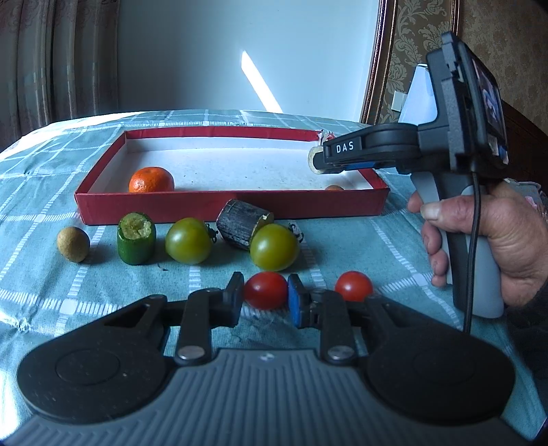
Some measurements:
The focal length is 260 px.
the dark chunk at (240, 225) distance from lens:
18.7 cm.
real distance the spot at (271, 75) to the spot at (286, 286):
110.4 cm.
more distant: the small brown fruit at (73, 244) or the spot at (124, 138):
The spot at (124, 138).
the red cherry tomato at (266, 290) depth:
14.0 cm.
